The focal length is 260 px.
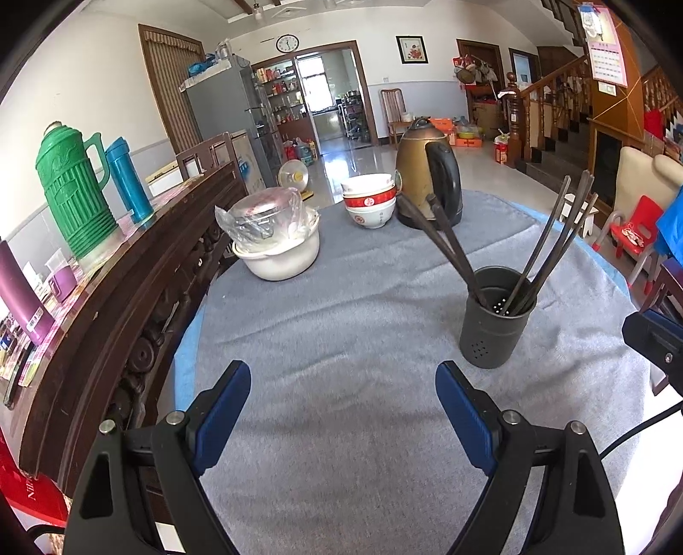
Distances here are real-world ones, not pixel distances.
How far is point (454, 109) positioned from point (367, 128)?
5.621 ft

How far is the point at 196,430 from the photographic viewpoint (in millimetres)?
63

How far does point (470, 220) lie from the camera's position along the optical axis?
0.537 m

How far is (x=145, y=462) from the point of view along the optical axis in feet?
0.173

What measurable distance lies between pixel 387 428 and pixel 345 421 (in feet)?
0.163

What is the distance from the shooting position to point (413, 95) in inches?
136.18

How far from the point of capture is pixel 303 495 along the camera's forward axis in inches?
8.41

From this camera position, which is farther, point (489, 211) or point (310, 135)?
point (310, 135)

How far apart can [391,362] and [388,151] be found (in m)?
4.080

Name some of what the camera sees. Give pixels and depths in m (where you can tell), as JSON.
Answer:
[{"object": "green thermos", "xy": [70, 197]}, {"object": "bagged lid", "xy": [278, 239], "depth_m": 0.437}, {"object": "blue flask", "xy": [128, 179], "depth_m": 0.425}, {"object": "dark wooden sideboard", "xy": [128, 308], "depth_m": 0.325}, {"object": "dark grey perforated utensil cup", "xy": [495, 325], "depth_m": 0.228}, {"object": "brass kettle", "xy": [427, 175], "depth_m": 0.461}]

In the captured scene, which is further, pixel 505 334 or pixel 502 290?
pixel 502 290

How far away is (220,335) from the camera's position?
425 mm

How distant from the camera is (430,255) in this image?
46.9 centimetres

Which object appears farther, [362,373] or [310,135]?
[310,135]

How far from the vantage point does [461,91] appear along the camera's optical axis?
333.7 cm

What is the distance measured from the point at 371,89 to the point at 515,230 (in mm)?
4427

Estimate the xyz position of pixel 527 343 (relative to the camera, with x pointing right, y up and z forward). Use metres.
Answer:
(0.253, -0.069, 0.286)

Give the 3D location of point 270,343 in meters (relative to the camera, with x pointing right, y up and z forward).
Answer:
(-0.108, -0.077, 0.390)
